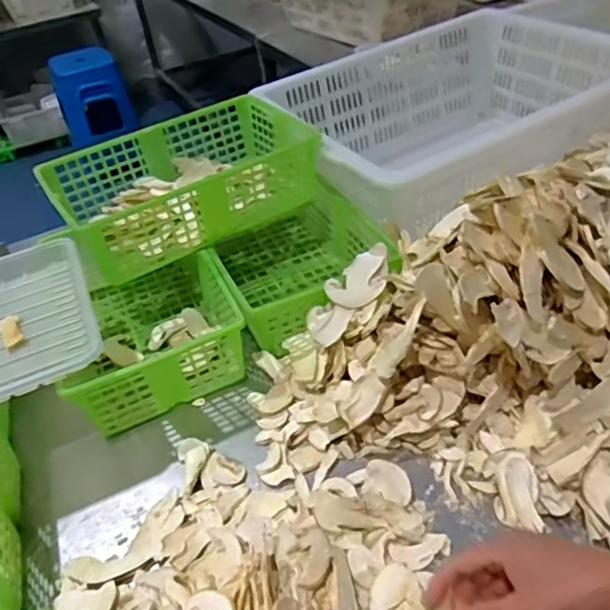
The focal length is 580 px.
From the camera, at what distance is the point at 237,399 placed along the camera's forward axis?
707mm

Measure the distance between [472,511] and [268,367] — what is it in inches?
11.36

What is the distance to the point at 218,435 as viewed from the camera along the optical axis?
67.6 centimetres

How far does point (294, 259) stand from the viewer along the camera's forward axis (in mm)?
910

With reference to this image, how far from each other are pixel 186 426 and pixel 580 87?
867 mm

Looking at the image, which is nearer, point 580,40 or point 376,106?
point 580,40

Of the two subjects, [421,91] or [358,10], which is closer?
[421,91]

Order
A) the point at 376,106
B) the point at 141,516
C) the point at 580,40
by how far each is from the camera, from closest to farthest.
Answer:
the point at 141,516, the point at 580,40, the point at 376,106

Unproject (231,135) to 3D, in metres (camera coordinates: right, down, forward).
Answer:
(-0.120, -0.275, 0.936)

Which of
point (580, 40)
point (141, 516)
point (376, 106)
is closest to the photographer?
point (141, 516)

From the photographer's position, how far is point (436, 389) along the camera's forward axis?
0.623 m

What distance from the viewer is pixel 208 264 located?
0.752 meters

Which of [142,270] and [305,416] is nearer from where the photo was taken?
[305,416]

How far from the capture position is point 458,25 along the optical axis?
3.652 feet

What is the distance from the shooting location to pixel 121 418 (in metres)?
0.675

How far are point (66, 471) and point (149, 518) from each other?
0.151 metres

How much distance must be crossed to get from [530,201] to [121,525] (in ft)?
1.810

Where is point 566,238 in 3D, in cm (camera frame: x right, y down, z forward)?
(26.8, -6.9, 59.0)

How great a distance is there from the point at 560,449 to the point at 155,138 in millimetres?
689

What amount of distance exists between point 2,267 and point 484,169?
0.869 metres

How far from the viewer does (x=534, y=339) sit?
54.4cm

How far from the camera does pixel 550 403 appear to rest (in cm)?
56.6

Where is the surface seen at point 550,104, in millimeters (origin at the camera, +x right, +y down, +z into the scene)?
(455, -372, 1065)
